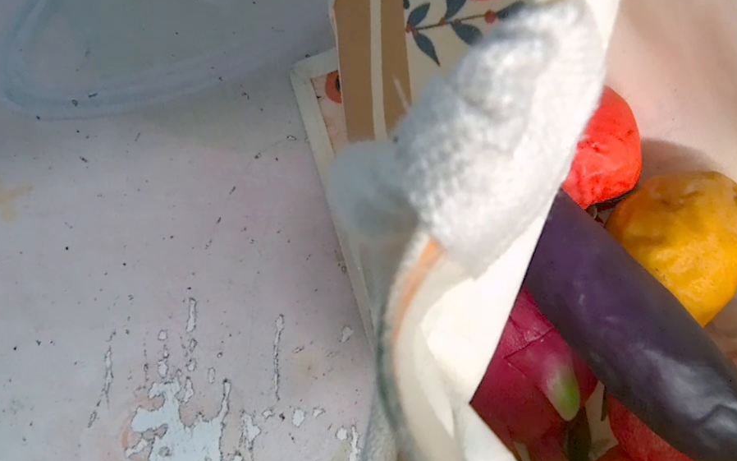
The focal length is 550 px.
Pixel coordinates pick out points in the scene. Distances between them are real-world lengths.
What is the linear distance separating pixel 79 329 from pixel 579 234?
0.26 m

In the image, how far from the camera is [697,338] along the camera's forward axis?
19.1 centimetres

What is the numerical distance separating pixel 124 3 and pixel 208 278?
0.501 ft

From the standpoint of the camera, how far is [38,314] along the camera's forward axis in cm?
32.3

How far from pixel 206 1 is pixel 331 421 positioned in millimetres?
239

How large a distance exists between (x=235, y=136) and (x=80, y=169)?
0.08 meters

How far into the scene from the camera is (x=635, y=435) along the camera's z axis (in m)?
0.24

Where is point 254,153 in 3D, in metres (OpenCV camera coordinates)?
(-0.062, -0.042, 0.338)

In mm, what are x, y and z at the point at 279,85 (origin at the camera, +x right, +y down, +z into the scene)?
(-50, -81, 342)

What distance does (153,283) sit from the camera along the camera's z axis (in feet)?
1.08

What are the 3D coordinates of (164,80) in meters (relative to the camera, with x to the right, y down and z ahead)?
(-0.111, -0.080, 0.337)

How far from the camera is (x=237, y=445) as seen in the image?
32.6cm

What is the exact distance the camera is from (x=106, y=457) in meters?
0.32

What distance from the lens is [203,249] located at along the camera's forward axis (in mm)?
332

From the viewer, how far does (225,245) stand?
33.4cm

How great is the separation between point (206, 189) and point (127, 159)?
4.2 centimetres

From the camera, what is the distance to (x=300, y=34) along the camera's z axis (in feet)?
1.13

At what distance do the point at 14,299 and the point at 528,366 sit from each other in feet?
0.86
